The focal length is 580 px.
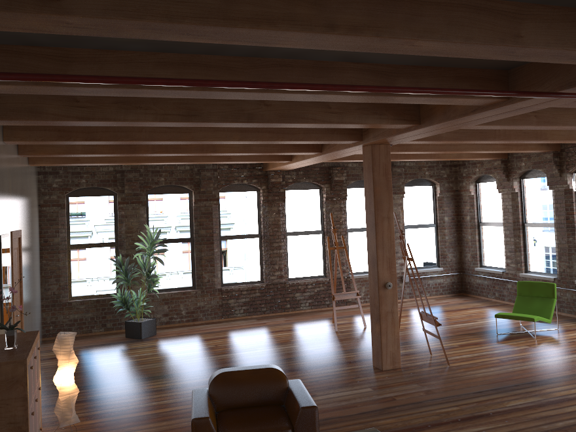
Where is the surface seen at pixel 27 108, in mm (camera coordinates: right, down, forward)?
(-2313, -953, 5160)

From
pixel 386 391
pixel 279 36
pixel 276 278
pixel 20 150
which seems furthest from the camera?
pixel 276 278

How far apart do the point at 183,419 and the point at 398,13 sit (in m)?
5.06

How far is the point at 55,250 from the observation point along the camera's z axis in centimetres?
1111

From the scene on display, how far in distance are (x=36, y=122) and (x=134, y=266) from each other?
583 cm

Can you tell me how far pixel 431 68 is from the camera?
4818 mm

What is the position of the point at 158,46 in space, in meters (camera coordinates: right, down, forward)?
(-0.89, -1.16, 3.94)

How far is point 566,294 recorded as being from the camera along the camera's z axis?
1098 cm

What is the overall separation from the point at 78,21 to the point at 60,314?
9.58m

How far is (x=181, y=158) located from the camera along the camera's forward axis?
9980 millimetres

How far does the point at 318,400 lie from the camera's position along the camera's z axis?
687 cm

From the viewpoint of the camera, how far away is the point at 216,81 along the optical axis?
3.56 m

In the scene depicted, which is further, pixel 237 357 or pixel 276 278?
pixel 276 278

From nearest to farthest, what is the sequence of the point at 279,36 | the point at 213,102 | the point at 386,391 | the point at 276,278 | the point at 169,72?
the point at 279,36, the point at 169,72, the point at 213,102, the point at 386,391, the point at 276,278

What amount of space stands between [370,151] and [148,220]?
5.65m

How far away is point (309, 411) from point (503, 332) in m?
5.97

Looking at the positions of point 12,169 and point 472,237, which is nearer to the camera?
point 12,169

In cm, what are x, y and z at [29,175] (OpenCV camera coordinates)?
(-412, -66, 930)

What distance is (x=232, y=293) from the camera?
40.1 feet

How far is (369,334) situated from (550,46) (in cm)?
751

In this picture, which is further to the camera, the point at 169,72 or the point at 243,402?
the point at 243,402

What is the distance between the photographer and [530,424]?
229 inches

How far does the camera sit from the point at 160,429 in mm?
6211
